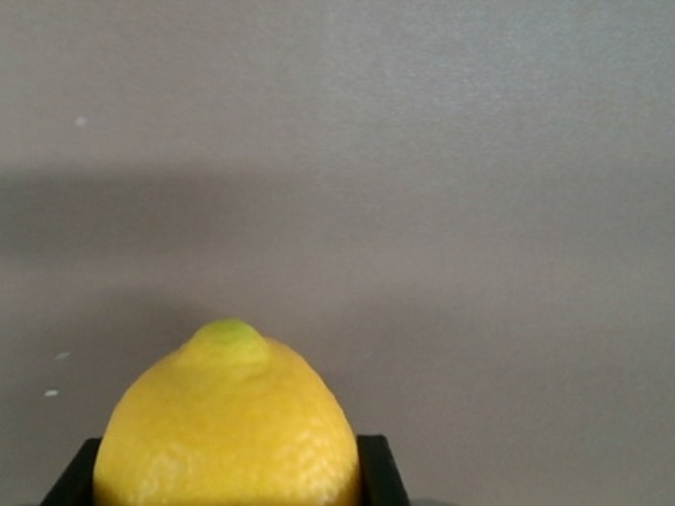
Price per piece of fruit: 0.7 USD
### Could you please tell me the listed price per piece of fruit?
0.7 USD

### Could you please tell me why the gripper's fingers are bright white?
The gripper's fingers are actually black, not white.

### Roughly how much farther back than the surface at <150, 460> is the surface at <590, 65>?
about 95 mm

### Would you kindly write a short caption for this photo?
A robot gripper's close-up view of a lemon over a plain grey surface.

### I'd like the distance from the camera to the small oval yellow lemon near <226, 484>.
about 115 mm

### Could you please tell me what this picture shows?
A yellow lemon with a greenish tip sits between two black gripper fingers, in front of a plain grey surface with a few pale specks.

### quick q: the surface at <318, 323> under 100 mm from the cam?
no

